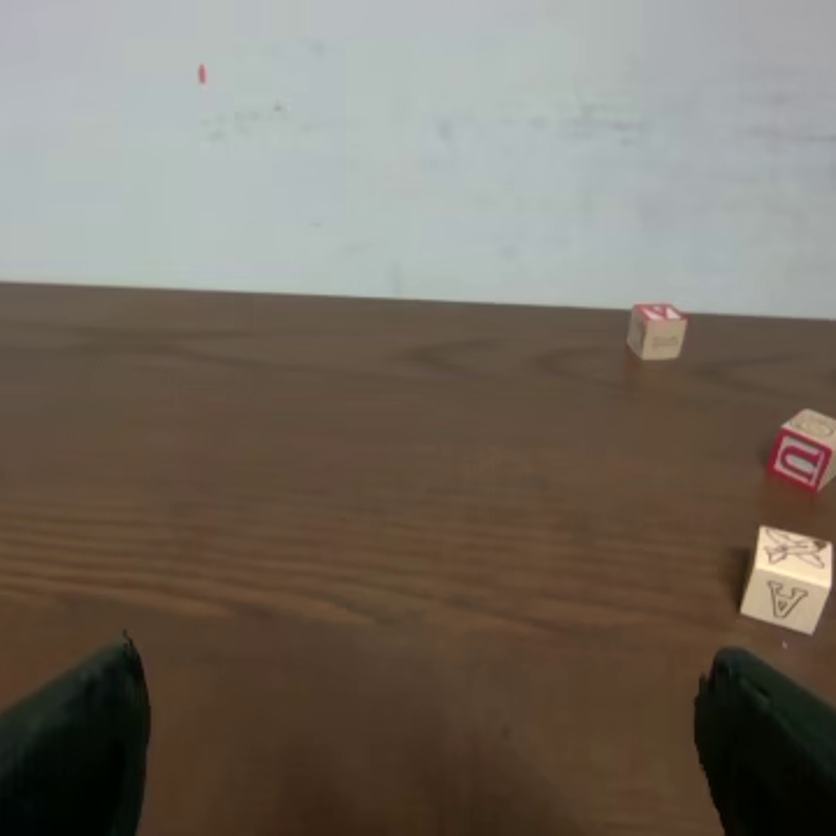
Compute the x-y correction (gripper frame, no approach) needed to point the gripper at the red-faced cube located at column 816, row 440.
20.3 cm to the right and 10.9 cm down
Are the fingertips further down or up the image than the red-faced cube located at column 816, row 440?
Down
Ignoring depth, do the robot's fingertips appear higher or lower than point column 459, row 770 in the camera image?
Higher
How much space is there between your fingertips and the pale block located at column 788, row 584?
26.4 cm
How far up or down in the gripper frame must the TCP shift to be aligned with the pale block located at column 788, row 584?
12.5 cm down
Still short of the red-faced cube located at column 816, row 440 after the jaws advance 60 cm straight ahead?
No
